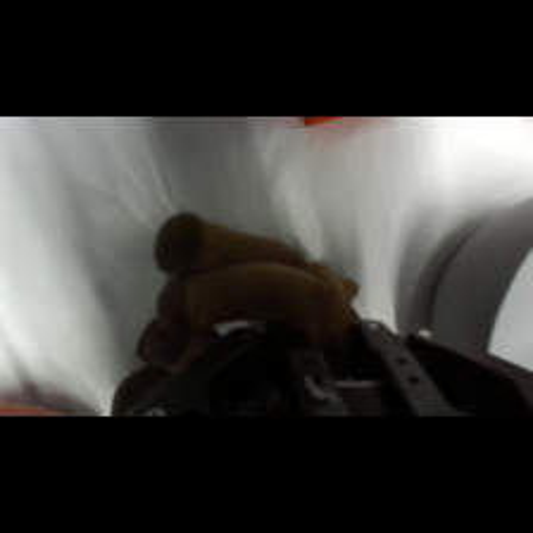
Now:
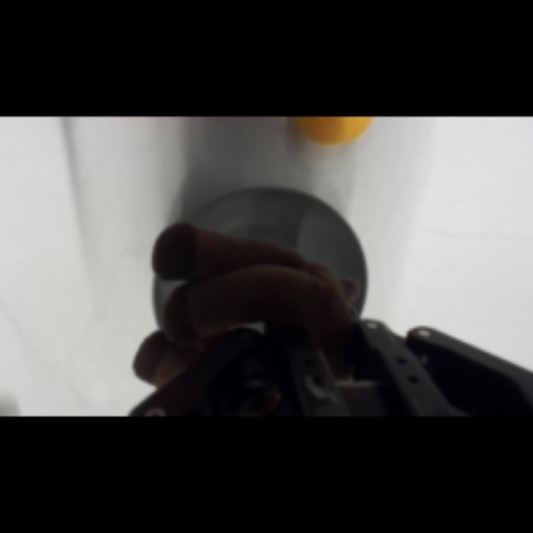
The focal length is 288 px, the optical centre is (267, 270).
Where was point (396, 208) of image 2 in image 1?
out of view
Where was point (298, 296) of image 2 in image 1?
moved
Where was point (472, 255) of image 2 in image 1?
out of view
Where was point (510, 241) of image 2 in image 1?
out of view
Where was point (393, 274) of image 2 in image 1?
out of view
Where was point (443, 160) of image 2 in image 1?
out of view
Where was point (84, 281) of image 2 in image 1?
hidden
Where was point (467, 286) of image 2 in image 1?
out of view
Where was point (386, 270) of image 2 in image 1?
out of view
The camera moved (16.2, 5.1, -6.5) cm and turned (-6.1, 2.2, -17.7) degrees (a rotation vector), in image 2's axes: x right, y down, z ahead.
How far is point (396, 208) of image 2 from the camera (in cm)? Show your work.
In image 1: out of view, so can't triangulate
Depth ~ 29.3 cm
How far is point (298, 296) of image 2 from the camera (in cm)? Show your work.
In image 1: it moved, so can't triangulate
Depth ~ 11.2 cm
